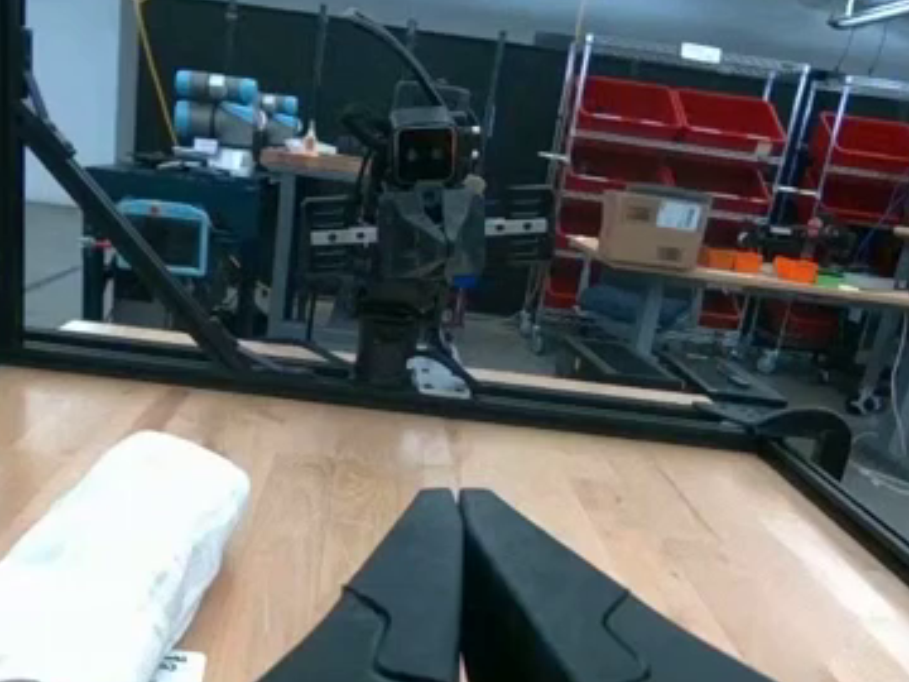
Input: Which way should the small tag located at (x=695, y=51) slide to reach the nearer side edge of the photo, right or left?
Output: right
Input: If this image were split down the middle into two tiles, which tile would hold the cardboard box located at (x=657, y=215), left or right?
Output: right
